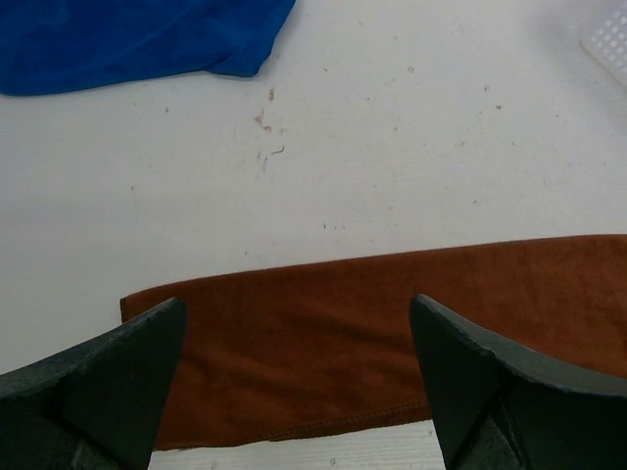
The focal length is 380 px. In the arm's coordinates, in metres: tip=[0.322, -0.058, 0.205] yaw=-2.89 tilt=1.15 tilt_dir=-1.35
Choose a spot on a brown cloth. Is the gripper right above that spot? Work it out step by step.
Brown cloth: pixel (299, 352)
Where the gripper would land: (289, 333)
Offset right in the image ~ 0.009 m
Offset up in the image ~ -0.015 m
Image right, in the arm's axes = (cos(yaw), sin(yaw)) = (cos(-2.89), sin(-2.89)) = (-0.969, -0.249)
Image up, in the arm's axes = (-sin(yaw), cos(yaw)) = (0.249, -0.969)
Move = offset right * image right + offset up * image up = 0.009 * (-0.969, -0.249) + (-0.015) * (0.249, -0.969) = (-0.012, 0.012) m
Target = tip + move = (0.322, -0.058) + (-0.012, 0.012) = (0.310, -0.046) m
Distance to move = sqrt((-0.012)**2 + 0.012**2) = 0.017 m
Lined up (within 0.02 m)? 0.017 < 0.02, so yes
